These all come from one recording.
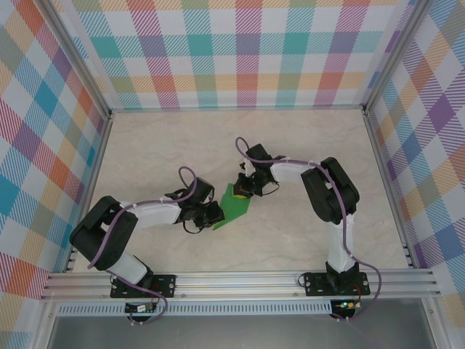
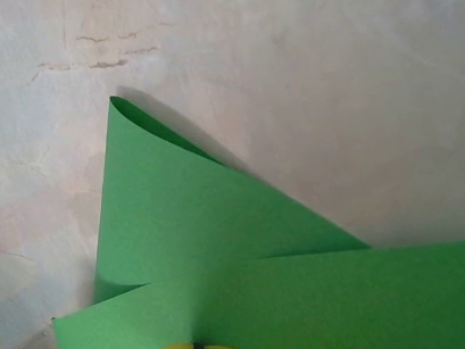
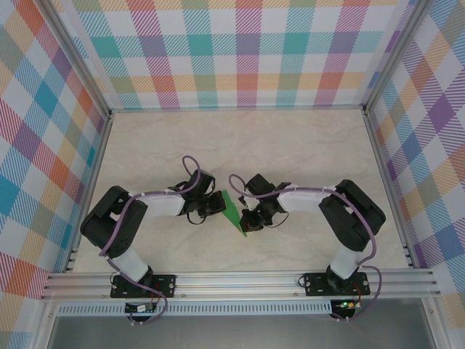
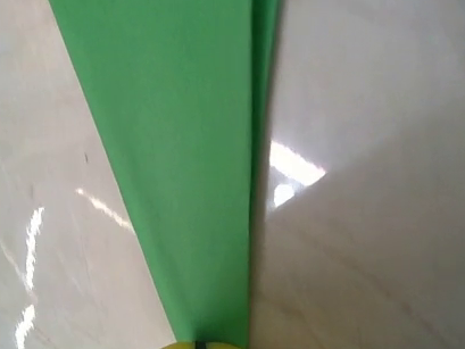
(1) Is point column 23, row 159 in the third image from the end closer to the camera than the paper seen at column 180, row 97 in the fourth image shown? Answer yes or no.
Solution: No.
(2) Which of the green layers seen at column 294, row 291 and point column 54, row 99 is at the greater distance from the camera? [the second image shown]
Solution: Point column 54, row 99.
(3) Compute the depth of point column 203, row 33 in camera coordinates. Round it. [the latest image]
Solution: About 0.07 m.
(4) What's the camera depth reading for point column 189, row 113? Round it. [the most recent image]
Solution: About 0.07 m.
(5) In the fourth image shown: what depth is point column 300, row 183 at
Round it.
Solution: About 0.07 m.
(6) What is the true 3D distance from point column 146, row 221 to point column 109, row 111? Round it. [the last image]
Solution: About 0.02 m.
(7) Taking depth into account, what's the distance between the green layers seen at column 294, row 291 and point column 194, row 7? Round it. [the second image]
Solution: About 0.04 m.
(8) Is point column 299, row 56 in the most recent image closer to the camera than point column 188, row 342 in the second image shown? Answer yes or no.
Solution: Yes.
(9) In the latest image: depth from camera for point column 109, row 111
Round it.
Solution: About 0.08 m.
